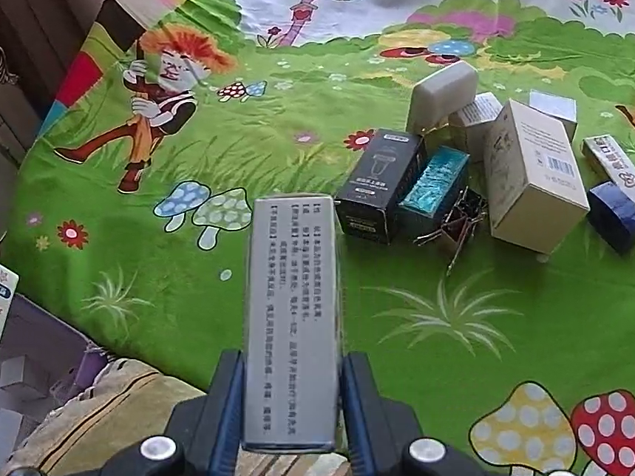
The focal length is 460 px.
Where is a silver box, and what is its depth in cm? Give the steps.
Position in the image: (294, 336)
Edge pixels: (246, 323), (338, 324)
Span in the image = sqrt((338 - 246)^2 + (324 - 323)^2) = 92 px
Actual span: about 2.4 cm
Distance = focal length * actual span / span in the image = 460 * 2.4 / 92 = 12.0 cm
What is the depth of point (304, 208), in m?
0.132
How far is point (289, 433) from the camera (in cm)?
10.2
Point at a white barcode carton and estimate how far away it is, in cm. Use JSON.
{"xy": [537, 192], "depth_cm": 24.4}
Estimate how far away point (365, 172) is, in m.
0.321
